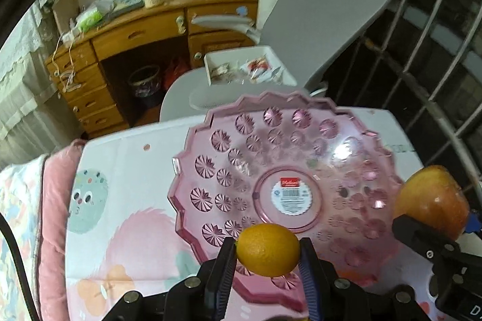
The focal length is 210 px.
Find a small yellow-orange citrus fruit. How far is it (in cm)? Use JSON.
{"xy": [268, 250], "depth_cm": 10.3}
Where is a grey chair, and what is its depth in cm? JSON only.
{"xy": [319, 23], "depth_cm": 37.6}
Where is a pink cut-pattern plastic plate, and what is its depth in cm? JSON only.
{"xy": [231, 151], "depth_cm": 26.7}
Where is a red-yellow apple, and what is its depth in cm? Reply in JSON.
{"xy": [431, 199], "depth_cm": 10.4}
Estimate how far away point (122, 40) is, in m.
0.60
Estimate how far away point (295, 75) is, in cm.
50.0
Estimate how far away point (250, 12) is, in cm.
67.9
